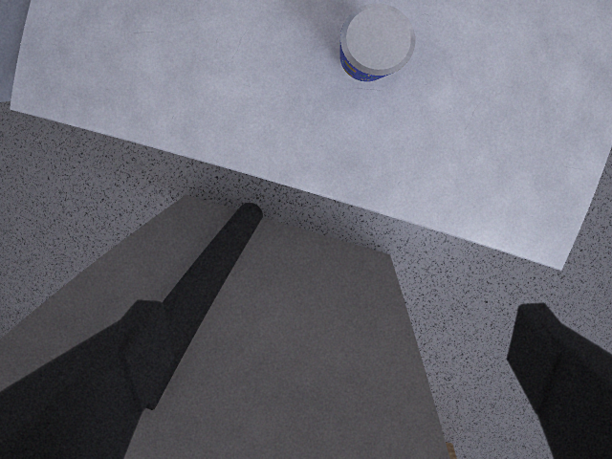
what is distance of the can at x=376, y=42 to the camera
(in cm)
Approximately 26.7 centimetres
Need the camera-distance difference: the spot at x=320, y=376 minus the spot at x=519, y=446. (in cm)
Approximately -99.9 centimetres
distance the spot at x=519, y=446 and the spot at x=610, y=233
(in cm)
Approximately 114.6 centimetres
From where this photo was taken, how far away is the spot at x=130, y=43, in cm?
Approximately 40.4 centimetres
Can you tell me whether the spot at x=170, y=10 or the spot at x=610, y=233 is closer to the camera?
The spot at x=170, y=10
